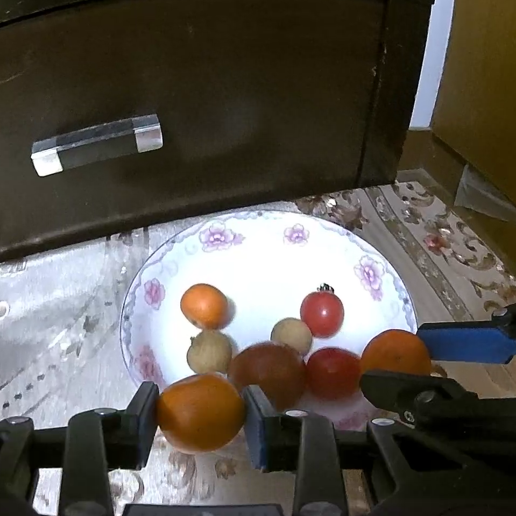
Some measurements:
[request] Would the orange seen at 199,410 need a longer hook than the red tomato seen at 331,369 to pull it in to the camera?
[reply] No
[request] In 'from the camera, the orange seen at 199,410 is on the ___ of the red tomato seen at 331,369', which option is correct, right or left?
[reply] Left
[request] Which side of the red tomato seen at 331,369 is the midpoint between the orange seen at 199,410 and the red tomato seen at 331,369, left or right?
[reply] Left
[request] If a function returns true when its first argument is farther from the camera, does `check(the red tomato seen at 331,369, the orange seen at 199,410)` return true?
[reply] Yes
